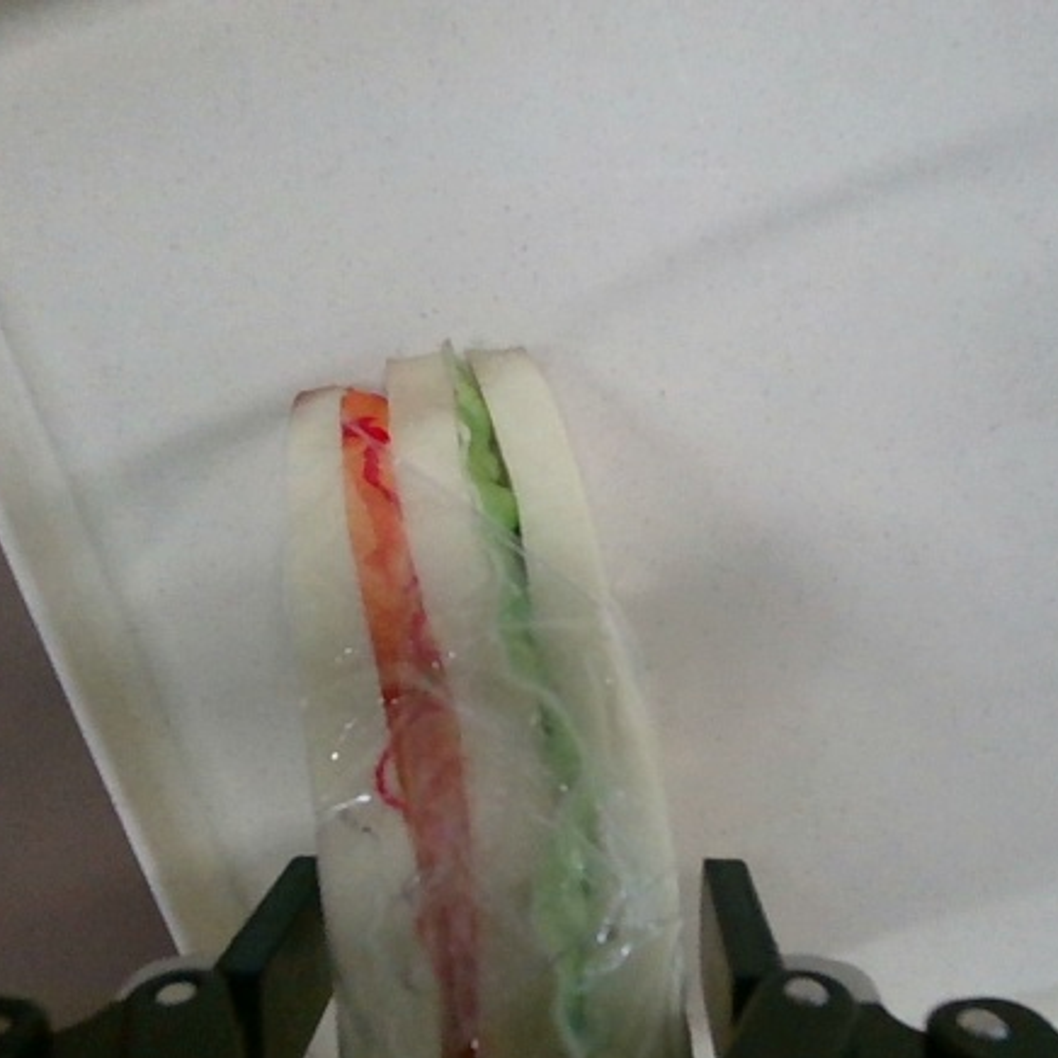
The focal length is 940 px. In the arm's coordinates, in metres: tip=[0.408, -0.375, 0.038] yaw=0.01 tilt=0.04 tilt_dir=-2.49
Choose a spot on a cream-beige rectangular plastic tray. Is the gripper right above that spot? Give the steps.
Cream-beige rectangular plastic tray: at (940, 321)
Where the gripper would land: (524, 896)
Error right in the picture: about 0.077 m
Error up in the picture: about 0.098 m
Picture right, in the arm's axes = (cos(yaw), sin(yaw)) = (cos(0.01), sin(0.01)) = (1.000, 0.010)
Picture up, in the arm's axes = (-sin(yaw), cos(yaw)) = (-0.010, 1.000)
Move = error right * picture right + error up * picture up = 0.077 * (1.000, 0.010) + 0.098 * (-0.010, 1.000) = (0.076, 0.099) m
New position = tip + move = (0.408, -0.375) + (0.076, 0.099) = (0.484, -0.276) m
Distance to move = sqrt(0.076^2 + 0.099^2) = 0.125 m
Lined up (within 0.02 m)? 0.125 >= 0.02, so no
